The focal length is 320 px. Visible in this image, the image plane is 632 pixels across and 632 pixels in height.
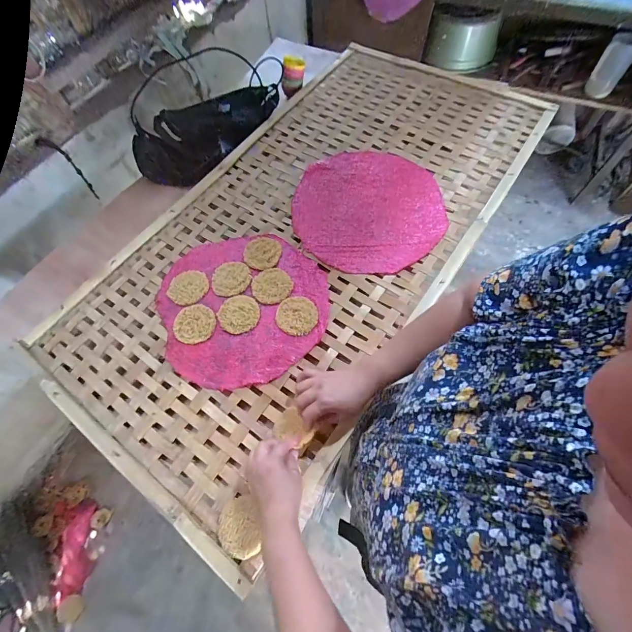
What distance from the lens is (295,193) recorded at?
2.495 ft

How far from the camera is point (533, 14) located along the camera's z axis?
1.121 metres

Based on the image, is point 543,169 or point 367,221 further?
point 543,169

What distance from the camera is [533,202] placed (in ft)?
5.421

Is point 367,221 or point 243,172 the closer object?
point 367,221

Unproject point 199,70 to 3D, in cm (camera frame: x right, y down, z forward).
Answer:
(-40.1, -84.6, 111.4)

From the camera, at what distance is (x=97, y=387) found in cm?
58.6

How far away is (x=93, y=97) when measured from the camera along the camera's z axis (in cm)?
100.9

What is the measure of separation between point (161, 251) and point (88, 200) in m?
0.514

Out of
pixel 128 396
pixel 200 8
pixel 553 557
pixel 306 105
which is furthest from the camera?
pixel 200 8

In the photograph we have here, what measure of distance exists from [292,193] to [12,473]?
1371 millimetres

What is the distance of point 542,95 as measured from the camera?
1.390m

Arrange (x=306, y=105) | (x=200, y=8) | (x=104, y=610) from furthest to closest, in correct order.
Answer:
(x=200, y=8)
(x=104, y=610)
(x=306, y=105)

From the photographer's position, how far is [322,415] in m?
0.477

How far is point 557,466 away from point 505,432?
4.4 centimetres

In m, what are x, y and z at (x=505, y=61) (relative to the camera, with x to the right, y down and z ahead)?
(0.774, -1.038, 1.321)

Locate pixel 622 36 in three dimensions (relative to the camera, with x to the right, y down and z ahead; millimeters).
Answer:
(998, -912, 1055)

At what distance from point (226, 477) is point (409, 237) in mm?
575

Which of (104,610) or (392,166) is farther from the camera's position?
(104,610)

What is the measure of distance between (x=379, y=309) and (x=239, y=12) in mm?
1386

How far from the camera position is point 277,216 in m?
0.738

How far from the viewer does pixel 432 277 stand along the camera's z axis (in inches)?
25.57

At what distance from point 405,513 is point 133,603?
1.236 m
